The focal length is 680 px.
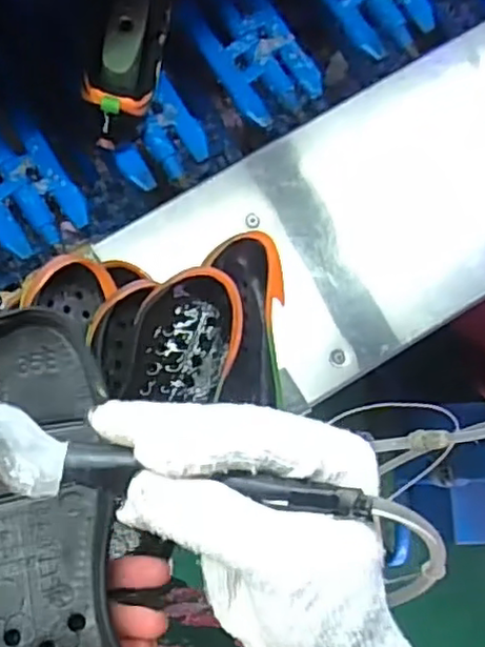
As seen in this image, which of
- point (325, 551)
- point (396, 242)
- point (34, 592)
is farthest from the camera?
point (396, 242)

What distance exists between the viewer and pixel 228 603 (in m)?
0.27

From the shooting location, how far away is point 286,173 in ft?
3.84

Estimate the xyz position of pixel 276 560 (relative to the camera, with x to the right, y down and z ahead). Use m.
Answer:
(0.012, 0.084, 0.236)

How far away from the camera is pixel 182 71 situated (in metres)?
0.94

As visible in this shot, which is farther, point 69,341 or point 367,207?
point 367,207

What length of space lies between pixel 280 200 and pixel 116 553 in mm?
923

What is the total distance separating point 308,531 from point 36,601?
14.5 cm

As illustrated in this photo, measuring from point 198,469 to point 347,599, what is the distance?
0.07 m

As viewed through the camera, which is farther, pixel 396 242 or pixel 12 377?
pixel 396 242

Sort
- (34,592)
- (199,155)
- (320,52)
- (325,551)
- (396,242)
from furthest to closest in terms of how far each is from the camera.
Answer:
1. (396,242)
2. (320,52)
3. (199,155)
4. (34,592)
5. (325,551)

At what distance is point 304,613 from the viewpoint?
0.23 meters

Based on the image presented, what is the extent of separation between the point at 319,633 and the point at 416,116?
129.9 centimetres

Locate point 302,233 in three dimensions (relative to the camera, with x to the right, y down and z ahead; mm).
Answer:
(95, -144, 1181)

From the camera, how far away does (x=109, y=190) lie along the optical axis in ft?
2.91

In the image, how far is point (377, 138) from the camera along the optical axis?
4.783 feet

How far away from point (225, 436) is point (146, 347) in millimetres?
267

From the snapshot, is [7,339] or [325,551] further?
[7,339]

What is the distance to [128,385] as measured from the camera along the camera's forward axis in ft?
1.61

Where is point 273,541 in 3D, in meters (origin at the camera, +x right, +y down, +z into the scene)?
(0.011, 0.078, 0.237)

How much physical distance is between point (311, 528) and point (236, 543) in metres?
0.03

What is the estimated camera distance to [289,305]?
120.1 centimetres

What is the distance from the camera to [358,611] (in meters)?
0.25
